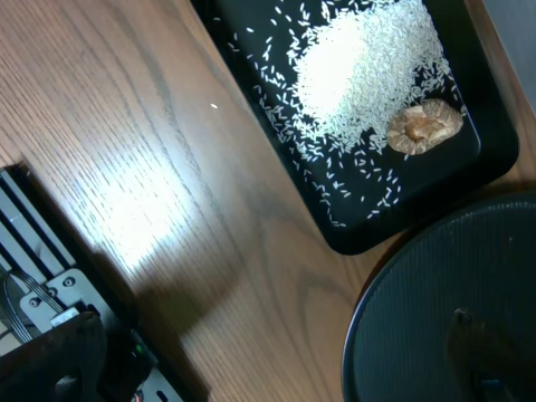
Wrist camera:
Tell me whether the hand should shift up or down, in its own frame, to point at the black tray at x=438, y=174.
down
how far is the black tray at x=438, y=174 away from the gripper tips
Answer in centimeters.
30.4 cm
